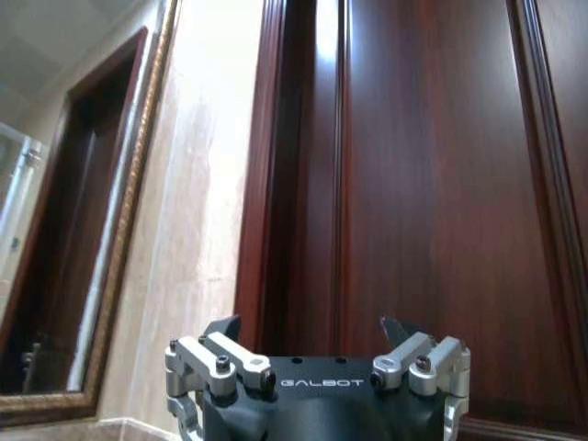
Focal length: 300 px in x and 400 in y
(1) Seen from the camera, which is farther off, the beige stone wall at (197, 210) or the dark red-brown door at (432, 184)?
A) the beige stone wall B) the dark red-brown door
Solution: A
